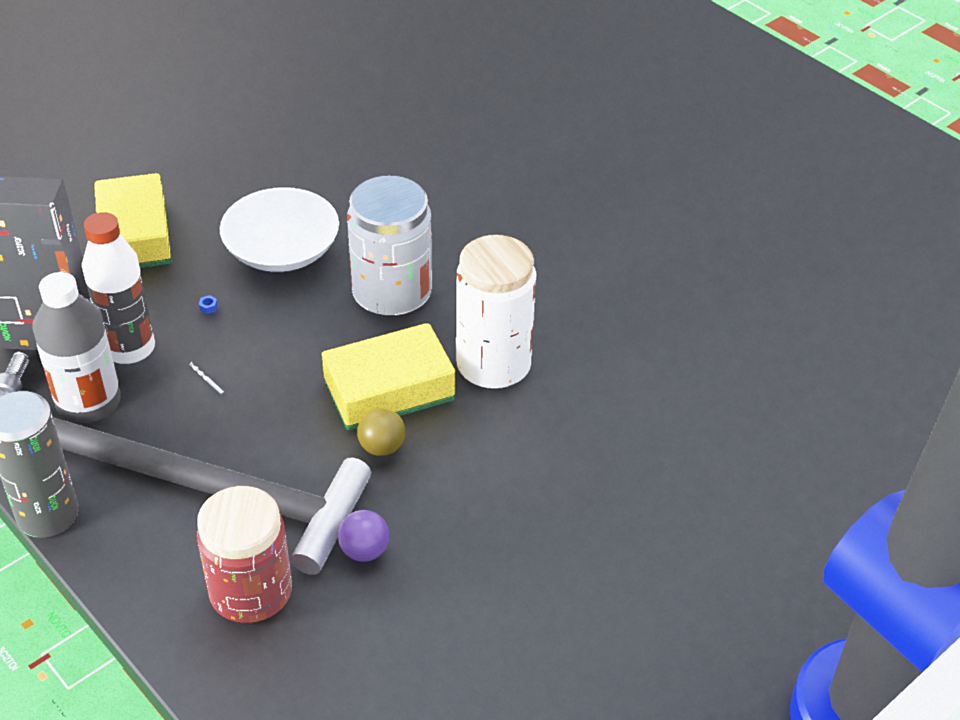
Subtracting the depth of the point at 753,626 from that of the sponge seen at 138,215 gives 0.9 ft.
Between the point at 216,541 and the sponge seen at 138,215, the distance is 1.6 ft.
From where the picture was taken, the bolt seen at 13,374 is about 4.4 ft away.
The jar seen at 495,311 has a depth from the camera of 4.2 ft.
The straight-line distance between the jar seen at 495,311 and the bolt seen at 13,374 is 1.5 ft.
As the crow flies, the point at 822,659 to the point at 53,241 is 2.4 ft.
